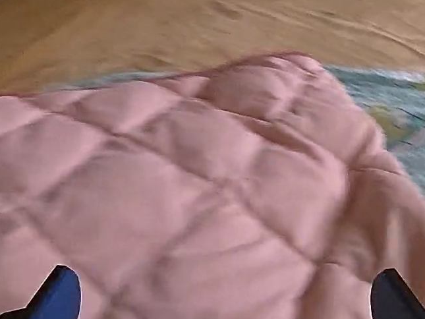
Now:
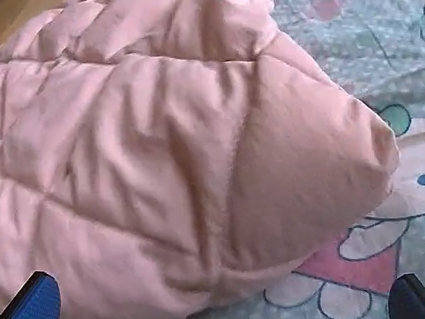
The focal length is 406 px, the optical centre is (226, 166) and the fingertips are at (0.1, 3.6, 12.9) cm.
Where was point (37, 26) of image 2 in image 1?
[146, 105]
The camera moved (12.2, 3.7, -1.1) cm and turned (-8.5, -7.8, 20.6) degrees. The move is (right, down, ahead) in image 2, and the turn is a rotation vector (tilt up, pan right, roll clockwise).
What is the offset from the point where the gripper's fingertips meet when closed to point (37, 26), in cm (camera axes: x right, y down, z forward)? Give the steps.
Same point in image 1: (146, 105)
Lens distortion: too large to triangulate
Depth by eye ≈ 28.3 cm
Right of the camera ≈ -15.0 cm
Down from the camera ≈ -11.1 cm
From the fingertips = (right, down, depth) - fingertips = (-15.0, -11.1, 28.3) - (0.1, 3.6, 12.9) = (-15.1, -14.7, 15.4) cm
Would the fingertips close on that exact spot? no
